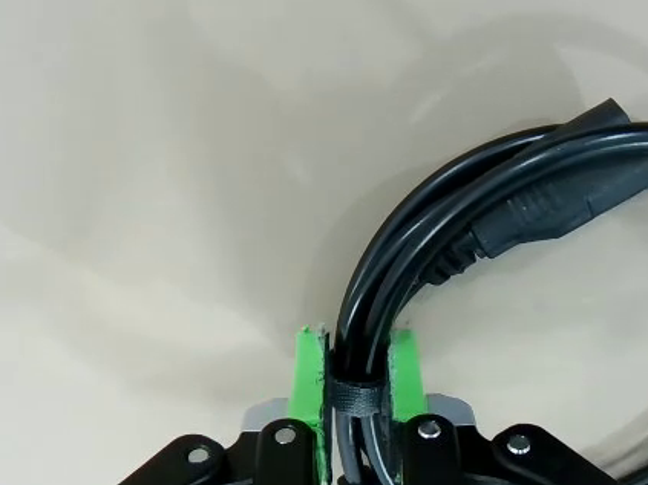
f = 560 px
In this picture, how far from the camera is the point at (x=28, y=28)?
13.6cm.
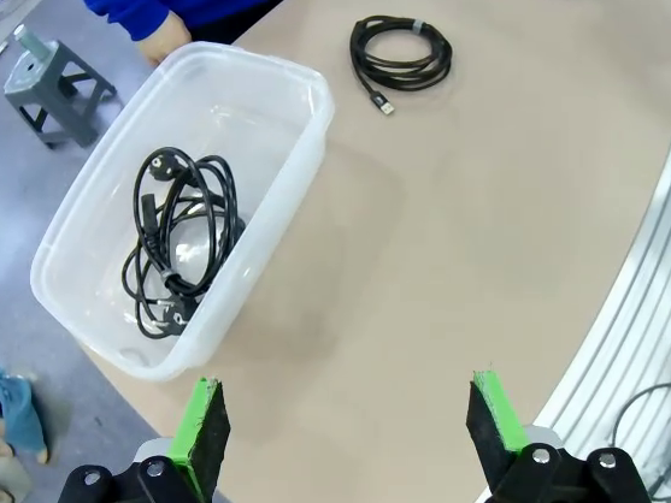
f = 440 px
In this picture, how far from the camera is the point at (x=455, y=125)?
50.1cm.
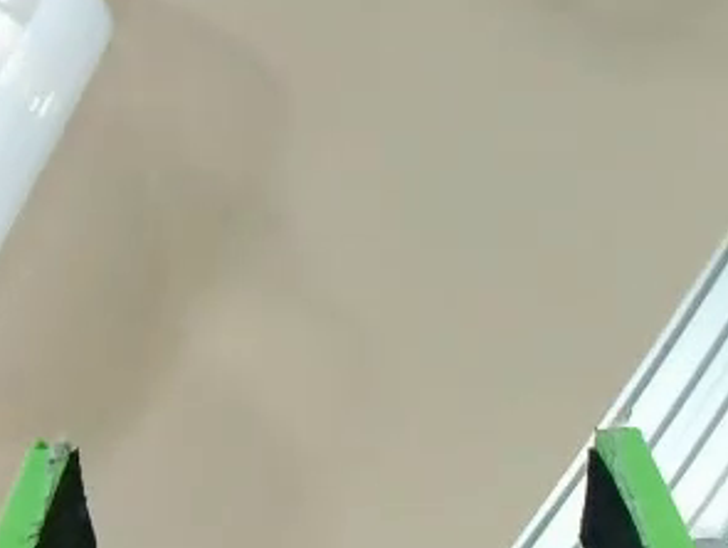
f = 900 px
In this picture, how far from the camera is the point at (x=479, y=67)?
46.0cm.
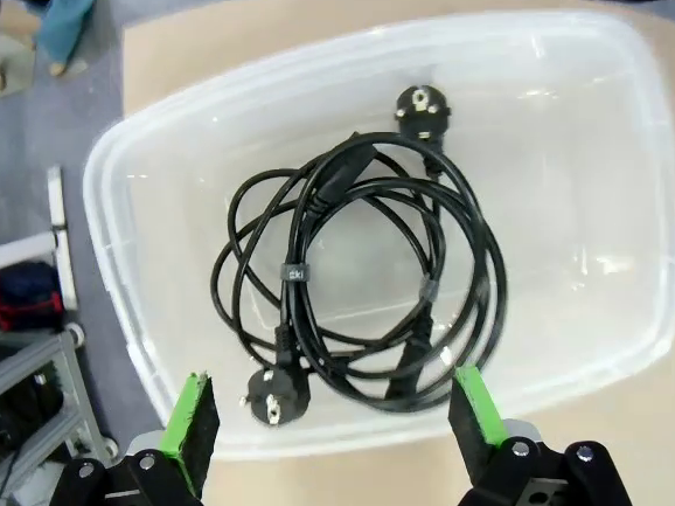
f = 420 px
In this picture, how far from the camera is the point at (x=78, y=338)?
131.1cm.
